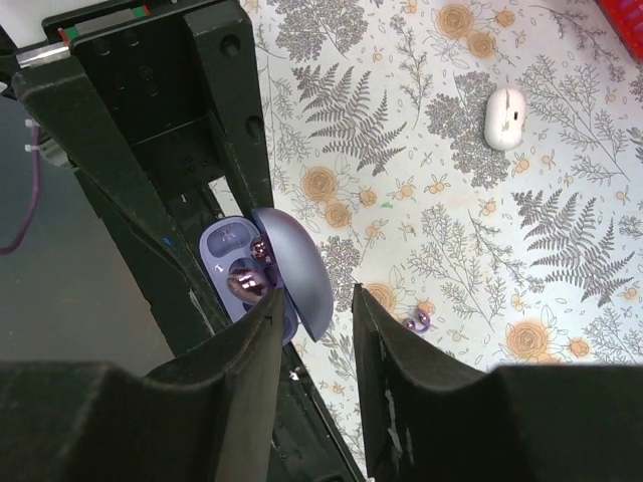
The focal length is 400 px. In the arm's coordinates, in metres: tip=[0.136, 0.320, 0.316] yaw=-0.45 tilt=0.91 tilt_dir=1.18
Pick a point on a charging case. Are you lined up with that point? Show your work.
Charging case: pixel (297, 271)
Going straight down, the gripper lands at: (320, 293)
Gap right in the picture ≈ -0.008 m
Gap up in the picture ≈ 0.008 m
Picture right, in the arm's axes = (cos(yaw), sin(yaw)) = (cos(-0.45), sin(-0.45)) = (0.900, -0.435)
Picture up, in the arm's axes = (-sin(yaw), cos(yaw)) = (0.435, 0.900)
Move = gap right × picture right + gap up × picture up = -0.008 × (0.900, -0.435) + 0.008 × (0.435, 0.900) = (-0.004, 0.011) m
New position = tip + move = (0.136, 0.320) + (-0.004, 0.011) = (0.132, 0.331) m
Distance to move = √((-0.004)² + 0.011²) = 0.012 m
Lined up (within 0.02 m)? 0.012 < 0.02, so yes
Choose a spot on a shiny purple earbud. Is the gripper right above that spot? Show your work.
Shiny purple earbud: pixel (248, 285)
Going straight down, the gripper lands at: (320, 293)
Gap right in the picture ≈ -0.032 m
Gap up in the picture ≈ 0.002 m
Picture right, in the arm's axes = (cos(yaw), sin(yaw)) = (cos(-0.45), sin(-0.45)) = (0.900, -0.435)
Picture up, in the arm's axes = (-sin(yaw), cos(yaw)) = (0.435, 0.900)
Move = gap right × picture right + gap up × picture up = -0.032 × (0.900, -0.435) + 0.002 × (0.435, 0.900) = (-0.028, 0.016) m
New position = tip + move = (0.136, 0.320) + (-0.028, 0.016) = (0.108, 0.336) m
Distance to move = √((-0.028)² + 0.016²) = 0.032 m
Lined up (within 0.02 m)? 0.032 ≥ 0.02, so no
